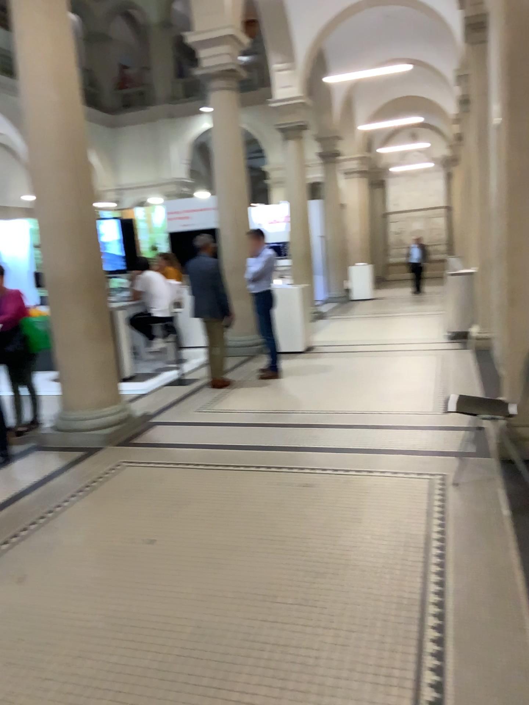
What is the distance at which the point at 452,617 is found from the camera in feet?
7.68

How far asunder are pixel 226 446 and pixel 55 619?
2.27 meters

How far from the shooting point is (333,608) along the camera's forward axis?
2.45m

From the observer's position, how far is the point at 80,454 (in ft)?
15.4

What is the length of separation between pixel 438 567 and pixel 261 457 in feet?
6.26

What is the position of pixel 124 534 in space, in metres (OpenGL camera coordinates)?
(-0.80, -1.04, -3.29)

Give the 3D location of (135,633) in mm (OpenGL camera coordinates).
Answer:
(-539, -1169, -2410)

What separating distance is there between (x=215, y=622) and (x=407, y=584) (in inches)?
33.9

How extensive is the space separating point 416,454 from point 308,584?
181 cm

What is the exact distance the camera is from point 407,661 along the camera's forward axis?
2127mm

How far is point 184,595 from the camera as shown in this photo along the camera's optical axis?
8.70ft

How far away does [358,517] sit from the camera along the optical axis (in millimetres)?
3270

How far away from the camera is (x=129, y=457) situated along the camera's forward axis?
4.55 metres

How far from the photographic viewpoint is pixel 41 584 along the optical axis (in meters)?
2.85

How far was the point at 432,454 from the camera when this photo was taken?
164 inches

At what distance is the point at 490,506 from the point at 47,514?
2638 mm

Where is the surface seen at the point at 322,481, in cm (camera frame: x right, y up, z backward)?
(37, -87, -384)
